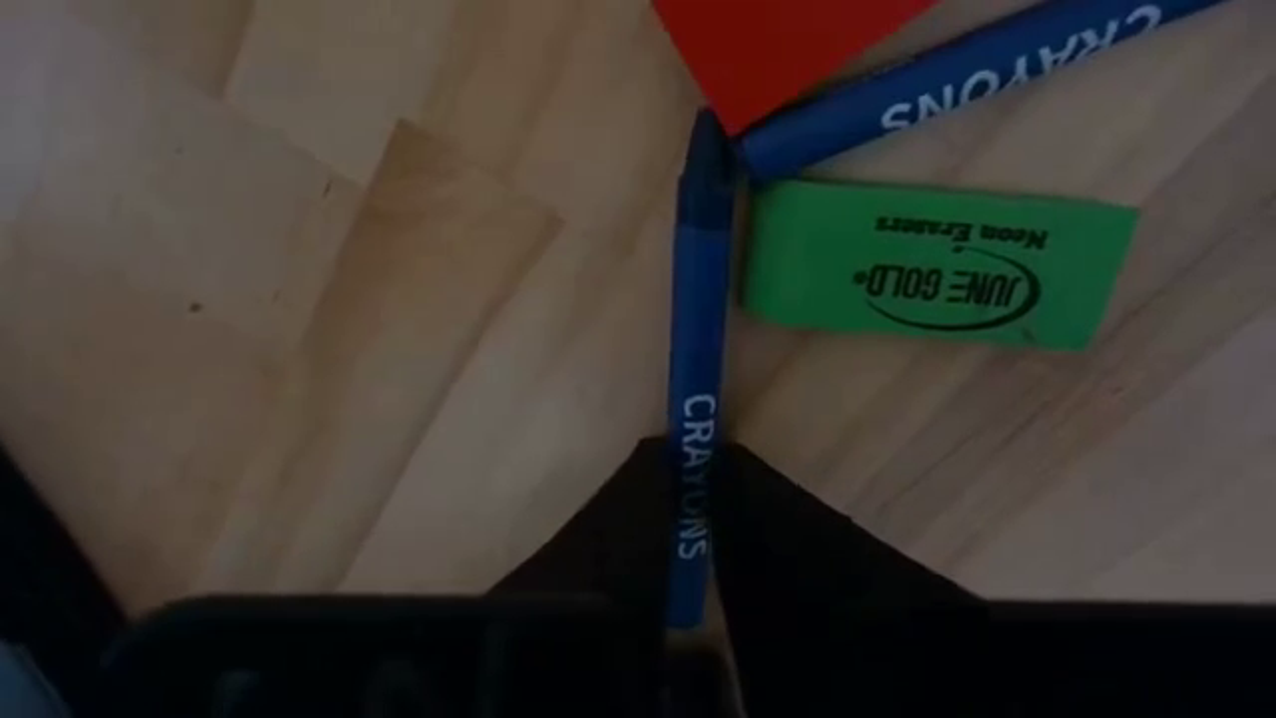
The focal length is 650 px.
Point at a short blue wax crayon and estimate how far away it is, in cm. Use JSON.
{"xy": [690, 342], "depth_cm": 9.0}
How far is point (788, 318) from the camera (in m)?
0.091
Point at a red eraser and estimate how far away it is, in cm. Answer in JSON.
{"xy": [786, 40], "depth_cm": 7.3}
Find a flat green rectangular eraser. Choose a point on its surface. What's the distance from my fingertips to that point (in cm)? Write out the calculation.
Where the fingertips would meet: pixel (701, 478), depth: about 11.0 cm
Flat green rectangular eraser: pixel (938, 268), depth: about 8.6 cm
Ahead = object depth - fingertip depth = 8.6 - 11.0 = -2.4 cm
Right of the fingertips: about 2.9 cm
Down from the fingertips: about -3.2 cm
Total distance = sqrt(ahead^2 + right^2 + down^2) = sqrt((-2.4)^2 + 2.9^2 + (-3.2)^2) = 4.9 cm
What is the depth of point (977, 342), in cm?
9.0
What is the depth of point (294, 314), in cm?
10.0
